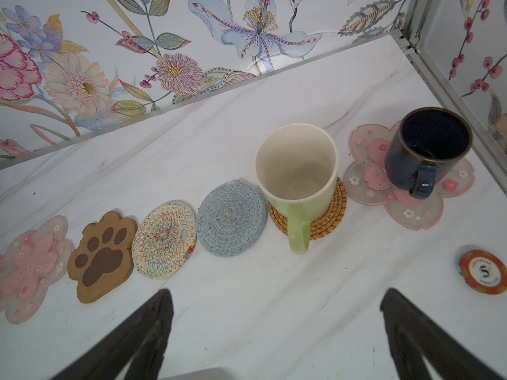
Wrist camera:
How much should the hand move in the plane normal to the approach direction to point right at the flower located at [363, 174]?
right 12.5cm, then down 3.8cm
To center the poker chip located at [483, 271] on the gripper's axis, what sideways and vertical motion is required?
right 21.5cm, then down 8.9cm
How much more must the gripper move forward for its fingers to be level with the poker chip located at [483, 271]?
approximately 9.1cm
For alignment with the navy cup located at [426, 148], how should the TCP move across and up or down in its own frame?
right 18.3cm, then up 0.5cm
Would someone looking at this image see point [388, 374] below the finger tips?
yes
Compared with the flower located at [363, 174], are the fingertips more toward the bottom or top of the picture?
bottom
